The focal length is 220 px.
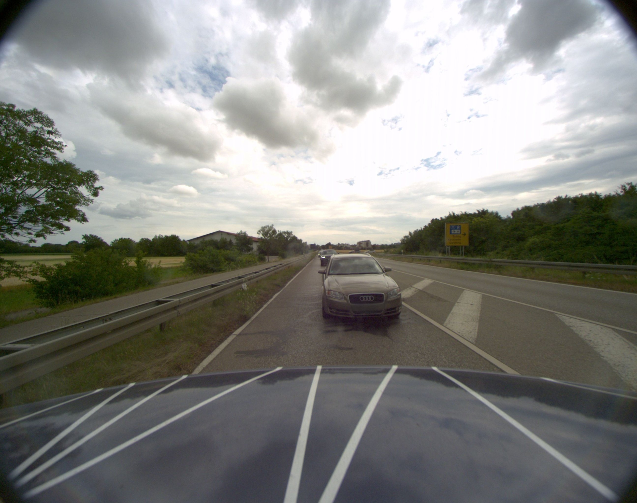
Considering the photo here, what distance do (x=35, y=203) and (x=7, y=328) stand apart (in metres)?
3.48

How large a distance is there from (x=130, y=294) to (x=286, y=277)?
7.22 m

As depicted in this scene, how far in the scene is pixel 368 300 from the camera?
440cm

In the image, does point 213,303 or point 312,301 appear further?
point 312,301

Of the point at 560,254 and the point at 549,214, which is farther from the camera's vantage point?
the point at 549,214

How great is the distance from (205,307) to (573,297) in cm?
1053

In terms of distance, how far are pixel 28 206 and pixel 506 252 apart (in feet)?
99.7

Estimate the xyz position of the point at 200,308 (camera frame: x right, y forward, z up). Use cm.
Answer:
(-244, 458, -111)

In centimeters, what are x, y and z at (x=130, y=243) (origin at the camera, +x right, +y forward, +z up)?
(-6569, 7744, 383)

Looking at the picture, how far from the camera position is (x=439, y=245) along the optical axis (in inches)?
1275

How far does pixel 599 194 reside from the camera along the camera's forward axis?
1980 centimetres

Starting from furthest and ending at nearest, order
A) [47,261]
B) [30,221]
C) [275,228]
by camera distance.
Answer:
[47,261] > [275,228] > [30,221]

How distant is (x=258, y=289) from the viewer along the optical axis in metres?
8.59

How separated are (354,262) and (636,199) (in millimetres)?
24068

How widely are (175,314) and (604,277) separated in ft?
42.8

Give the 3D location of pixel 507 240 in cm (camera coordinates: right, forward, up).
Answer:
(2028, 2413, 143)

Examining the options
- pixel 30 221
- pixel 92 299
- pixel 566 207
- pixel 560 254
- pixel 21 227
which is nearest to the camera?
pixel 21 227

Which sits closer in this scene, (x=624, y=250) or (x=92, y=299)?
(x=92, y=299)

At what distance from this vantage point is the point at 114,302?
8375mm

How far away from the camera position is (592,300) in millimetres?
6270

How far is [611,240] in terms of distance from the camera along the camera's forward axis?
1518 centimetres

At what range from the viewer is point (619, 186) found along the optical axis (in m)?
18.3

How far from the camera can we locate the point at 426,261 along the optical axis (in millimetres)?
21263
